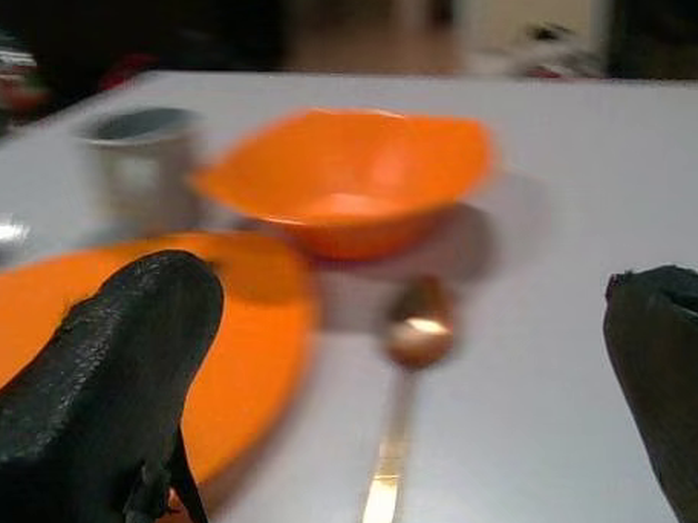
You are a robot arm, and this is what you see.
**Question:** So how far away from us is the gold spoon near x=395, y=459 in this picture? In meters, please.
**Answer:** 0.278 m

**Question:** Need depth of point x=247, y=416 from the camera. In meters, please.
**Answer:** 0.283 m

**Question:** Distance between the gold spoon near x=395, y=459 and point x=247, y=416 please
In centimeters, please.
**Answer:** 6.8 cm

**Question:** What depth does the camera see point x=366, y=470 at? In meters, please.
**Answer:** 0.275 m

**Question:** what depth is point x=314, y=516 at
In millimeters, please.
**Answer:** 258 mm

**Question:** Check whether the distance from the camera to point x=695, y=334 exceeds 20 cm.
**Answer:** no

